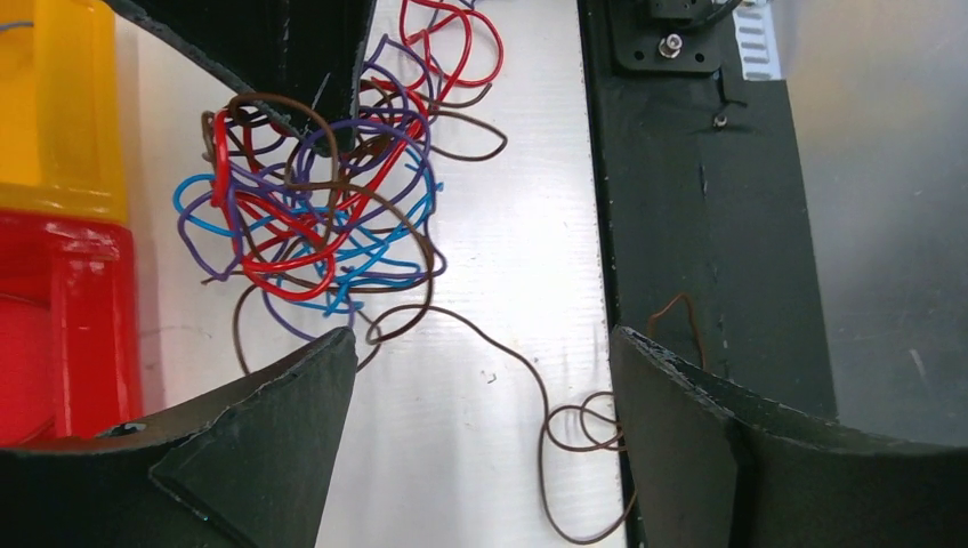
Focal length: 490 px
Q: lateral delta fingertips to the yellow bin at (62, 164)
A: left 180 millimetres
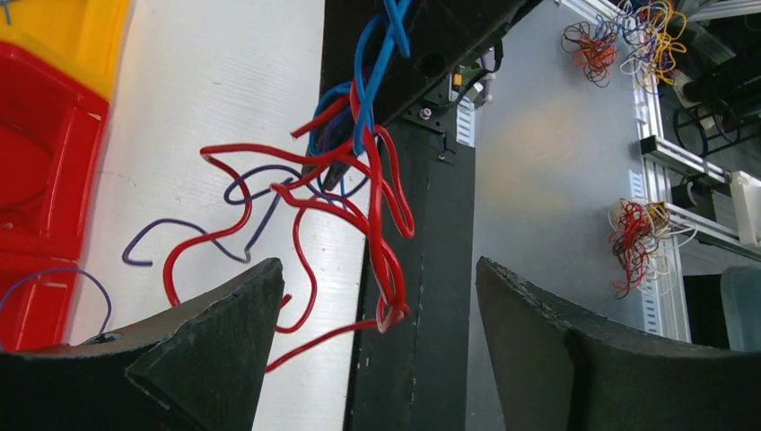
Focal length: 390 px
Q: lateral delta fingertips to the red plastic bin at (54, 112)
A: left 239 millimetres
